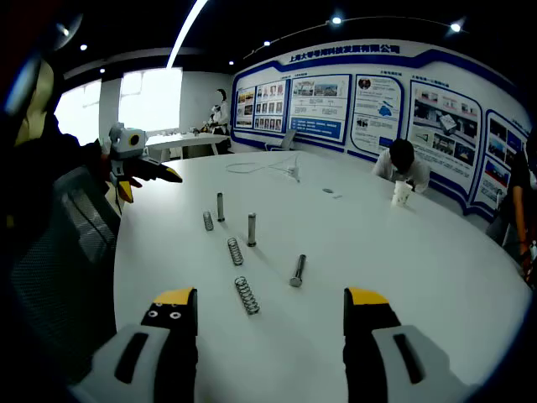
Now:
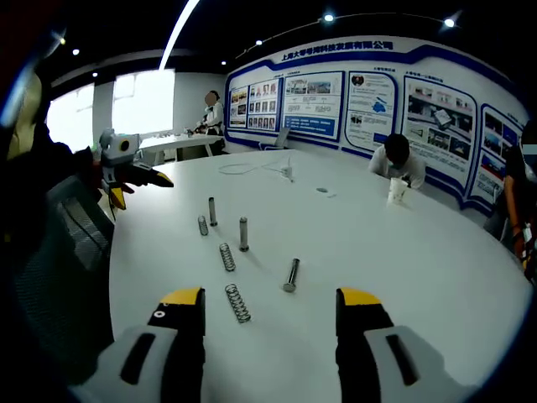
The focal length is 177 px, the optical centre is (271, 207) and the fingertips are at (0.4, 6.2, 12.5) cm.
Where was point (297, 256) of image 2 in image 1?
[303, 252]
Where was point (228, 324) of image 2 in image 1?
[235, 317]
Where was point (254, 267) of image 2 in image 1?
[261, 262]
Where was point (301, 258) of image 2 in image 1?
[307, 254]
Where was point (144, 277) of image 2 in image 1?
[148, 271]
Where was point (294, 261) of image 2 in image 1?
[301, 257]
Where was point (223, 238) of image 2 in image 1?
[230, 234]
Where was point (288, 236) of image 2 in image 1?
[294, 233]
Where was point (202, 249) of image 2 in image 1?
[208, 244]
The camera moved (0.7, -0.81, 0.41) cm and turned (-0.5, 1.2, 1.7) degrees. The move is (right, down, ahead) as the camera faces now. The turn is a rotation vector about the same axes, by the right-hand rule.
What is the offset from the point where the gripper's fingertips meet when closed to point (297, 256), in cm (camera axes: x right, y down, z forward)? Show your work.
Match in image 1: (303, 252)
Lens distortion: small
With the camera's turn undone = (303, 252) rotated by (0.5, -1.2, -1.7) degrees = (300, 249)
Disparity in y = 249 - 256 = -7 px, too small to triangulate
Estimated depth ≈ 28.1 cm
Right of the camera ≈ 4.3 cm
Down from the camera ≈ 8.1 cm
Offset = (right, down, depth) - fingertips = (4.3, 8.1, 28.1) - (0.4, 6.2, 12.5) = (3.9, 1.9, 15.6) cm
Between the fingers? no
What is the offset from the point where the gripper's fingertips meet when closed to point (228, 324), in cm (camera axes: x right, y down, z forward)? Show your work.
Match in image 1: (235, 317)
Lens distortion: too large to triangulate
Estimated depth ≈ 16.5 cm
Right of the camera ≈ -4.9 cm
Down from the camera ≈ 13.3 cm
Offset = (right, down, depth) - fingertips = (-4.9, 13.3, 16.5) - (0.4, 6.2, 12.5) = (-5.3, 7.1, 4.0) cm
Between the fingers? no
